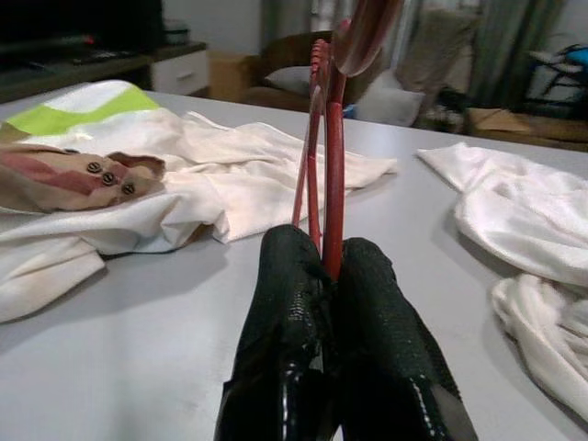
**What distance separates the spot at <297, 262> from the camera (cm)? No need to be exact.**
8 cm

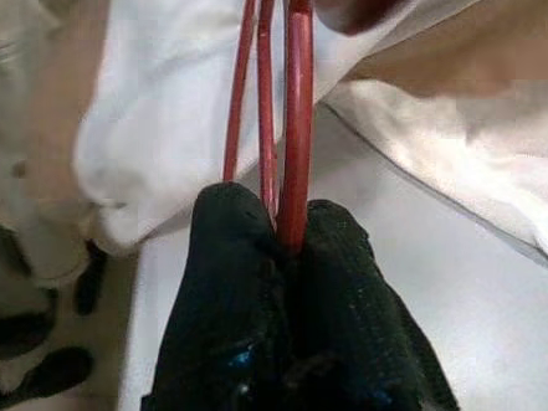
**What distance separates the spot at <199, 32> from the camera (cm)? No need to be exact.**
22 cm

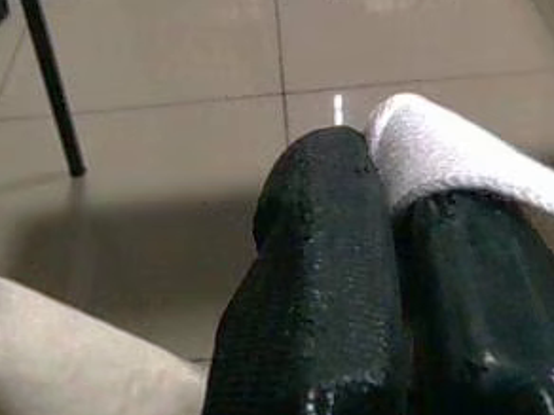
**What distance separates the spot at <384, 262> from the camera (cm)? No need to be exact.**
7 cm

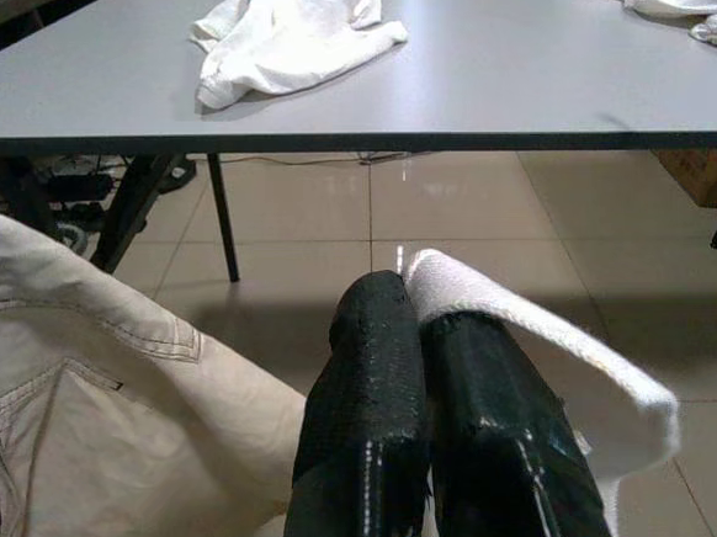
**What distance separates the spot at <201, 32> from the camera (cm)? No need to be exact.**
53 cm

